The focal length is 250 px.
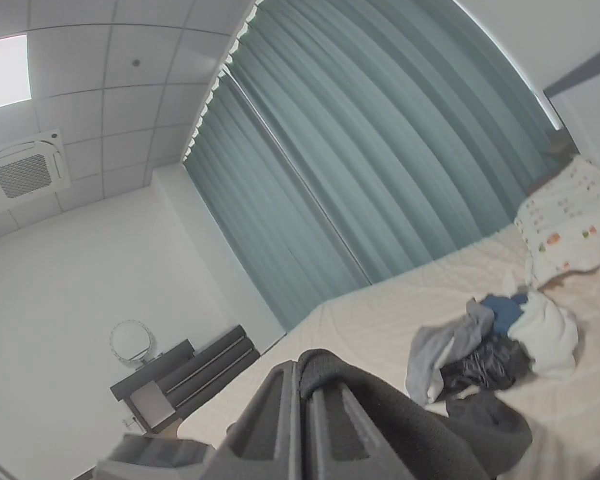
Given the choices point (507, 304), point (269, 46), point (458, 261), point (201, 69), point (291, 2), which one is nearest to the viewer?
point (507, 304)

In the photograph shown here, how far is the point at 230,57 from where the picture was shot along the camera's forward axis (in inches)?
84.02

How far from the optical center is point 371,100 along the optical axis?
5.097 feet

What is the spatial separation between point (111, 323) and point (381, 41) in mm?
3754

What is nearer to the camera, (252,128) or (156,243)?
(252,128)

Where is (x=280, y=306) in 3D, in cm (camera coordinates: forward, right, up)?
(316.5, -24.6, -86.1)

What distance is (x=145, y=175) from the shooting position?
309.1 cm

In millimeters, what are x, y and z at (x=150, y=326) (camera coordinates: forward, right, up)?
(2670, -1811, -1060)

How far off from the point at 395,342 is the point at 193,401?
252.3cm

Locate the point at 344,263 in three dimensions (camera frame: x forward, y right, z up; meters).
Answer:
(2.245, 0.407, -0.212)

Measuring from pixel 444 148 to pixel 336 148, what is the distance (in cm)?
80.2

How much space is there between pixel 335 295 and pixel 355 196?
104.5cm

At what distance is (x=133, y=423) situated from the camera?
6.870 feet

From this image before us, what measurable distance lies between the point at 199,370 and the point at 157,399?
613 millimetres

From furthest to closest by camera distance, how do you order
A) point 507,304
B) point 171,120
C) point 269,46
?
point 171,120 → point 269,46 → point 507,304

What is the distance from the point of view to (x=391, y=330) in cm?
97.9

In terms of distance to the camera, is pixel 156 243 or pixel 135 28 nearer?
pixel 135 28

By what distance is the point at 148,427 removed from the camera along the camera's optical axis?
6.828 ft

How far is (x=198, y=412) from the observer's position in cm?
118.9

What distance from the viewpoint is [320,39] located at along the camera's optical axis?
1.56m

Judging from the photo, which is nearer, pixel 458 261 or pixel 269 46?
pixel 458 261

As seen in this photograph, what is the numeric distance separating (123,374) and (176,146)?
291.9cm

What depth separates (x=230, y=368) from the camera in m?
2.71
